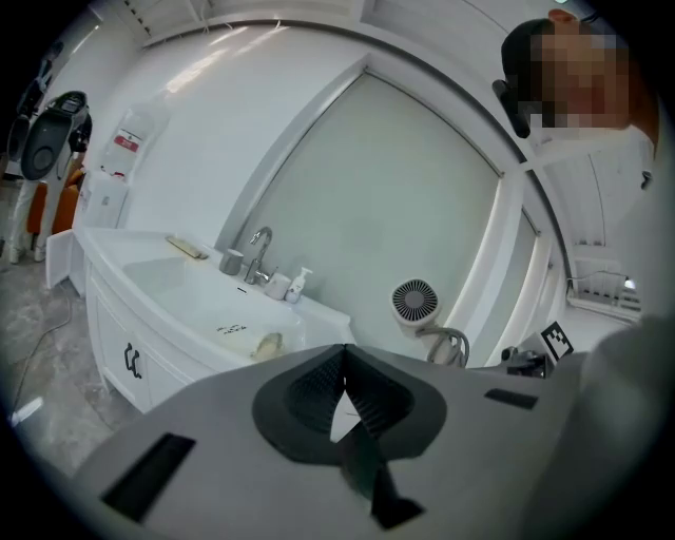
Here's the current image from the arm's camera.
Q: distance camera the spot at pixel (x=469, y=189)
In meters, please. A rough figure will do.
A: The depth is 1.06 meters.
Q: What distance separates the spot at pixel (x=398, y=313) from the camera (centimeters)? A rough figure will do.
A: 20 centimeters, roughly.
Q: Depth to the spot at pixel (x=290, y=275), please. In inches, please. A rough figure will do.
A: About 35 inches.
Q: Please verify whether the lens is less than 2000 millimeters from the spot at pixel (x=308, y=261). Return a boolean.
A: true
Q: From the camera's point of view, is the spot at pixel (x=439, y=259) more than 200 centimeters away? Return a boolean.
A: false
